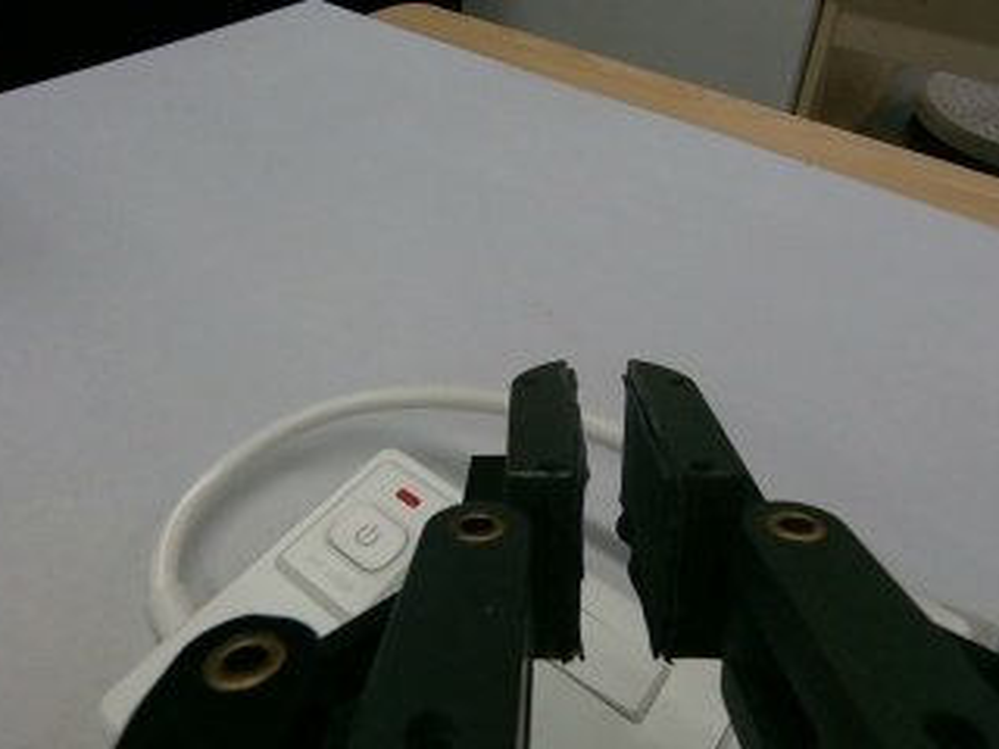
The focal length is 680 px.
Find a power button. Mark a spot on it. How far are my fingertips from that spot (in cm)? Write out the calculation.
Where the fingertips would meet: at (592, 413), depth ≈ 11.2 cm
Power button: at (366, 538), depth ≈ 16.0 cm
Ahead = object depth - fingertip depth = 16.0 - 11.2 = 4.8 cm
Right of the fingertips ≈ -4.9 cm
Down from the fingertips ≈ 3.2 cm
Total distance = √(ahead² + right² + down²) = √(4.8² + (-4.9)² + 3.2²) = 7.6 cm
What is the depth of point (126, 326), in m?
0.25
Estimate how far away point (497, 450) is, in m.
0.21
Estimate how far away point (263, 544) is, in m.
0.19
